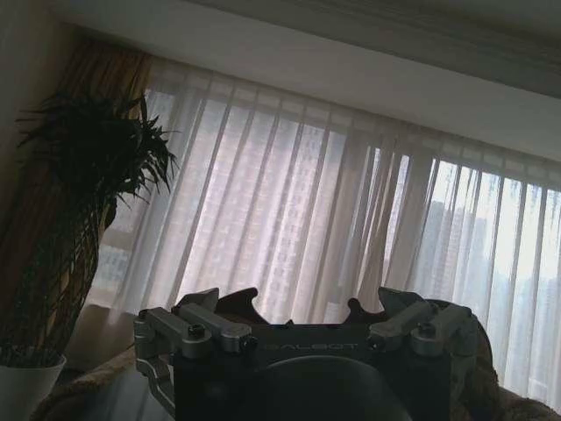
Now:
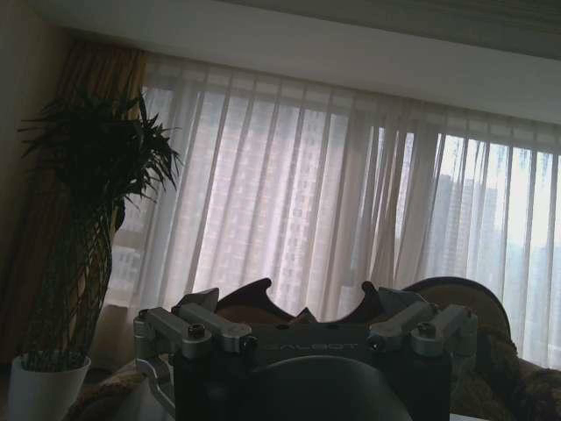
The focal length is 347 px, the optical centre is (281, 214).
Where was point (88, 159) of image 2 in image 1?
[84, 154]
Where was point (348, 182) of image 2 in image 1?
[341, 200]
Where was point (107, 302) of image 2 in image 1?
[89, 301]
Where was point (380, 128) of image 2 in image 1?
[377, 149]
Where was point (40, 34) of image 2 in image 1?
[49, 29]
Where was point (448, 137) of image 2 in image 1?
[442, 162]
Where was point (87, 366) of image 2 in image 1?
[62, 364]
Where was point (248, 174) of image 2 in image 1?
[243, 186]
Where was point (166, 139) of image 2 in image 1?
[164, 142]
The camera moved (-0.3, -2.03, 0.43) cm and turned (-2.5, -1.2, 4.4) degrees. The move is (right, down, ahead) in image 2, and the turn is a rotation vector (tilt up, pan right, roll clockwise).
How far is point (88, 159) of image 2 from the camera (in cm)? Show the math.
Same point in image 1: (84, 154)
Lens distortion: small
Without the rotation = (84, 154) rotated by (2.5, 1.2, -4.4) degrees = (87, 154)
Shift in y = 154 - 159 = -5 px, too small to triangulate
Depth ≈ 167.3 cm
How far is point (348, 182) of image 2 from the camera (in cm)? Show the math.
Same point in image 1: (341, 200)
Lens distortion: small
Without the rotation = (341, 200) rotated by (2.5, 1.2, -4.4) degrees = (347, 180)
Shift in y = 180 - 182 = -2 px, too small to triangulate
Depth ≈ 252.8 cm
